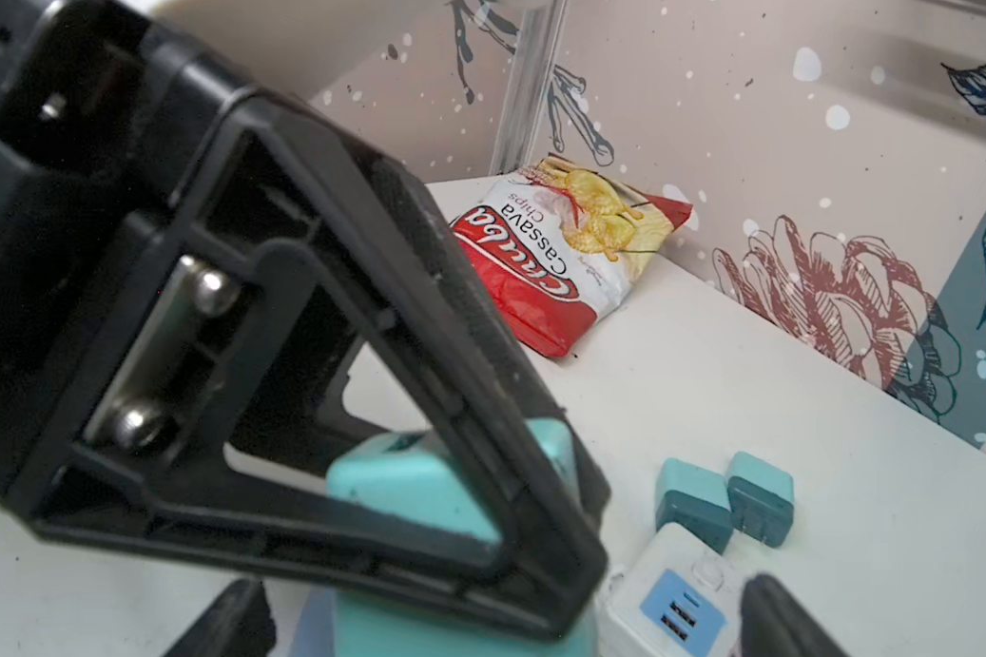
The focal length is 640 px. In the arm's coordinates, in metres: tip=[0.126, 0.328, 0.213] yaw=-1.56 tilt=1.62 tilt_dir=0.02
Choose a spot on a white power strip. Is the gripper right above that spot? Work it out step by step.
White power strip: pixel (669, 624)
Spot straight below the gripper: (497, 606)
Gap right in the picture ≈ 0.123 m
Gap up in the picture ≈ 0.146 m, after correcting for the viewing angle (in raw pixels, the point is below the landing spot)
Picture right, in the arm's axes = (cos(yaw), sin(yaw)) = (cos(-1.56), sin(-1.56)) = (0.011, -1.000)
Picture up, in the arm's axes = (-sin(yaw), cos(yaw)) = (1.000, 0.011)
Move = gap right * picture right + gap up * picture up = 0.123 * (0.011, -1.000) + 0.146 * (1.000, 0.011) = (0.147, -0.121) m
New position = tip + move = (0.126, 0.328) + (0.147, -0.121) = (0.273, 0.207) m
Distance to move = sqrt(0.147^2 + (-0.121)^2) = 0.190 m
Lined up (within 0.02 m)? 0.190 >= 0.02, so no
